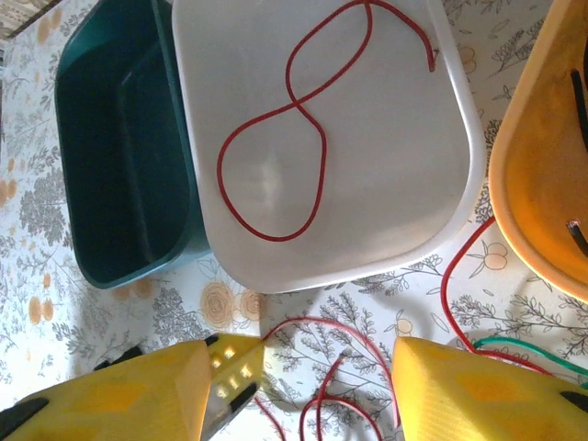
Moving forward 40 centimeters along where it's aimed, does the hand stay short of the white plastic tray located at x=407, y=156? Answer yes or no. No.
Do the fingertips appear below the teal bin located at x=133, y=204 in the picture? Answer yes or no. Yes.
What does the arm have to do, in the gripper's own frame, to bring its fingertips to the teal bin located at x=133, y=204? Left by 16.7 centimeters, down by 6.9 centimeters, forward by 27.2 centimeters.
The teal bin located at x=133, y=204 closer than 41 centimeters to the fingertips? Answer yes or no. Yes.
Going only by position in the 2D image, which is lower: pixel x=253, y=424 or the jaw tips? Pixel x=253, y=424.
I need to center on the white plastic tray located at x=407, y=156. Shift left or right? right
